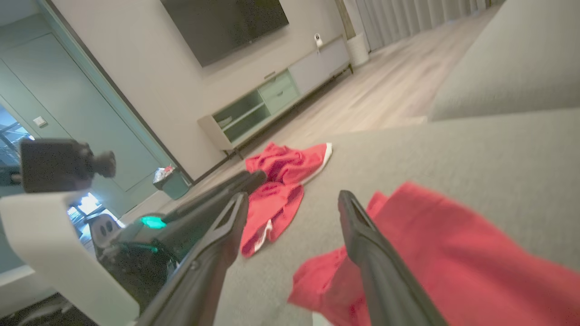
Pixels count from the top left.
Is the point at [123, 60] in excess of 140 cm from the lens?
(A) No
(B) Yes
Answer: B
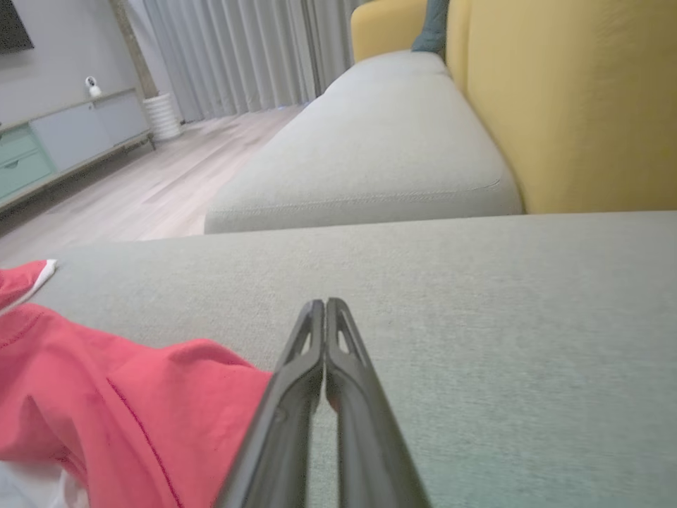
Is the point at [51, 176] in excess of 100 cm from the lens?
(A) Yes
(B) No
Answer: A
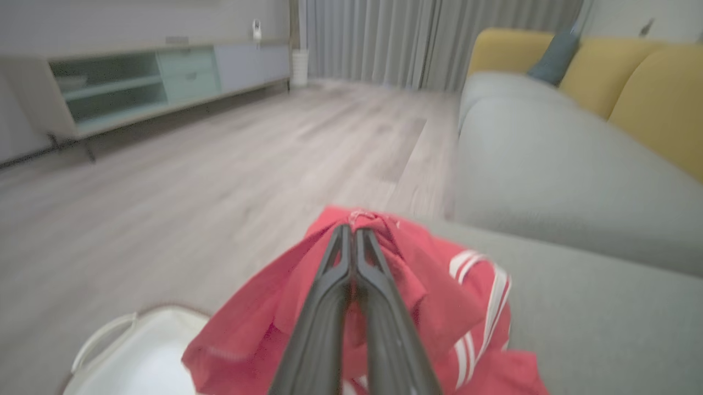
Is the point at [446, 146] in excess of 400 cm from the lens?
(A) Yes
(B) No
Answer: B
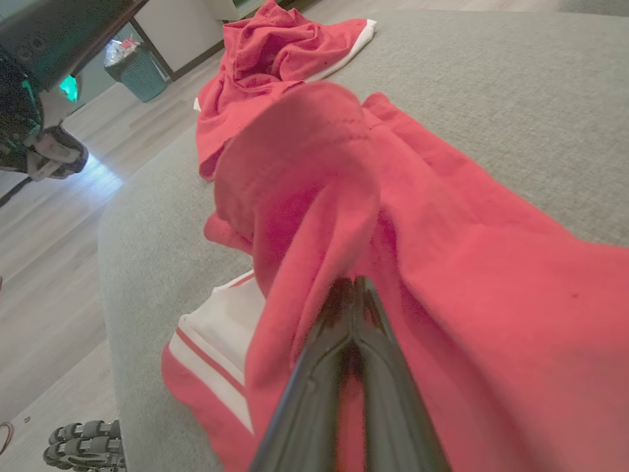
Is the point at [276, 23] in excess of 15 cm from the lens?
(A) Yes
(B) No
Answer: A
